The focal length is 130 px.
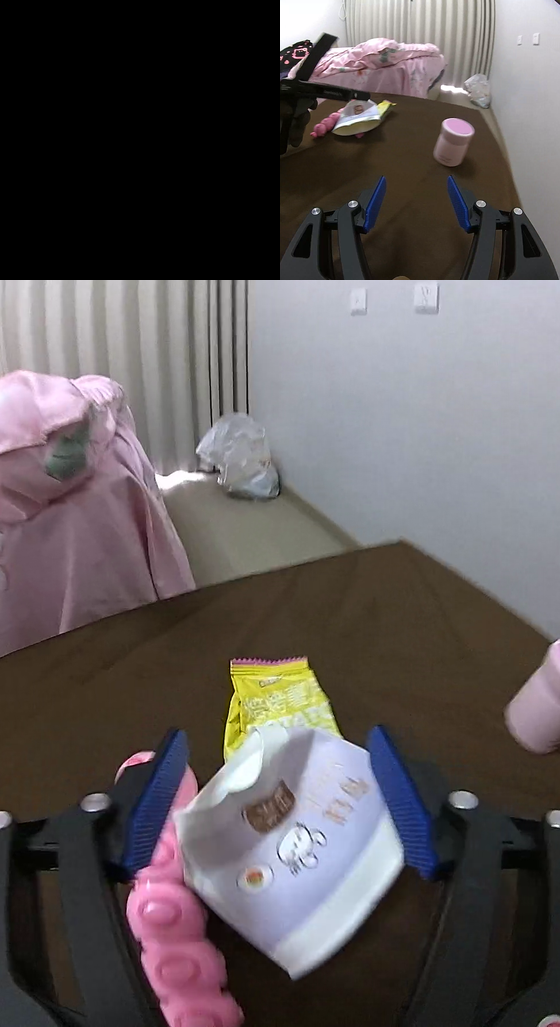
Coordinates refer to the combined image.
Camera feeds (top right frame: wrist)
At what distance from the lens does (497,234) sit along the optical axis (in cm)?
12.4

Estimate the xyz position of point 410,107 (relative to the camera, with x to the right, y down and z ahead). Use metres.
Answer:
(-0.028, -0.091, 0.368)

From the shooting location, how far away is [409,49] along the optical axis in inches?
21.16

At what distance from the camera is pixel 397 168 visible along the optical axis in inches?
7.96

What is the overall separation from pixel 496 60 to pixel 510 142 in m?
1.24

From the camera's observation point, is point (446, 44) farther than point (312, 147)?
Yes

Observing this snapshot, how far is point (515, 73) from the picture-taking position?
2.763ft

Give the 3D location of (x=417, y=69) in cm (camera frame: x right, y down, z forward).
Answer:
(-1.1, -34.7, 58.6)

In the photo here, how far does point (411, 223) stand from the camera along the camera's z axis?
13.7cm

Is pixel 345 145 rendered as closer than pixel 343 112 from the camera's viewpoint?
Yes

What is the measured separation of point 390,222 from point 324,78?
74.9cm

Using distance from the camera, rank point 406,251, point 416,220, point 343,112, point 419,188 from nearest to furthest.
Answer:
point 406,251 → point 416,220 → point 419,188 → point 343,112

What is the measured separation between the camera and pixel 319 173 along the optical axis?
0.17 m

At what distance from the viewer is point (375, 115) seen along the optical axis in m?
0.24

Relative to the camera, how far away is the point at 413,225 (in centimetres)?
13.5

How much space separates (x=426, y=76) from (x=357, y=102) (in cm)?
57.0

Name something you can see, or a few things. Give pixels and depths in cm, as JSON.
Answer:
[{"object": "toy", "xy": [327, 123], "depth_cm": 23.4}, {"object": "yellow packet", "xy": [386, 106], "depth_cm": 29.8}, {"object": "pink bed", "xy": [383, 64], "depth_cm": 42.4}, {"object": "plastic bag", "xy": [477, 90], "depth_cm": 151.3}, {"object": "pink lidded jar", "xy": [451, 143], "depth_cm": 19.3}]

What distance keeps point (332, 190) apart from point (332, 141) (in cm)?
11.4
